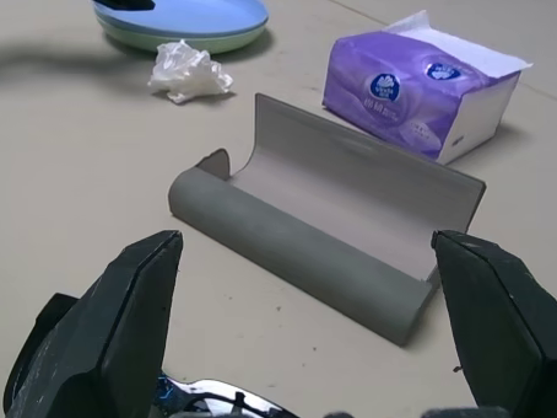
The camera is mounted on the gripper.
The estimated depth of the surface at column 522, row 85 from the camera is 53 centimeters.
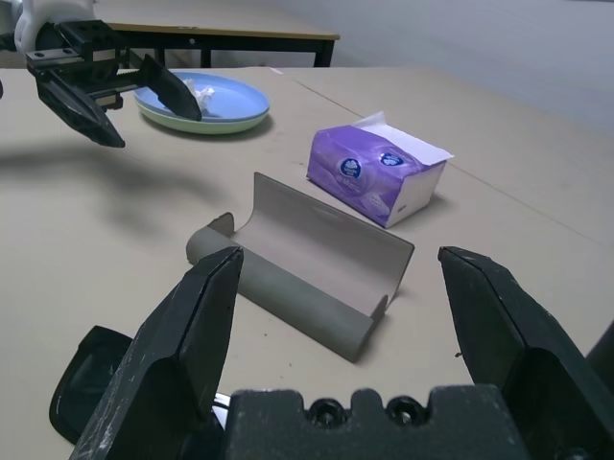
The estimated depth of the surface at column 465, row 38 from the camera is 127 centimeters.
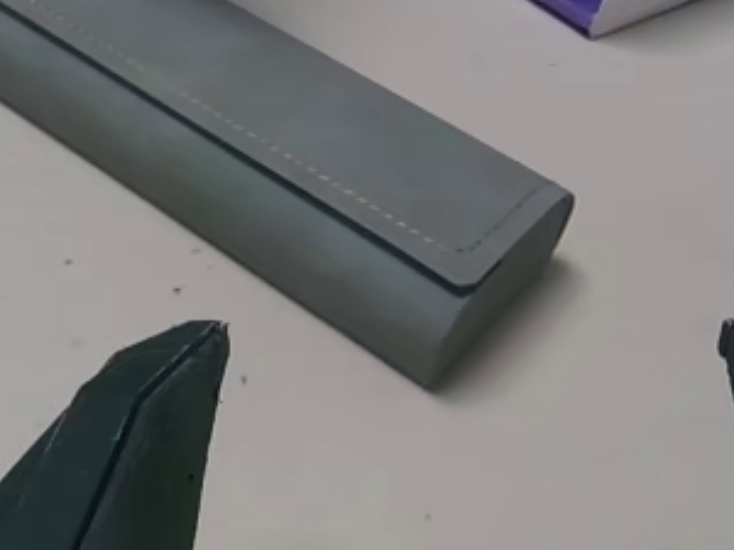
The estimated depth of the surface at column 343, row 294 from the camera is 21 centimeters.
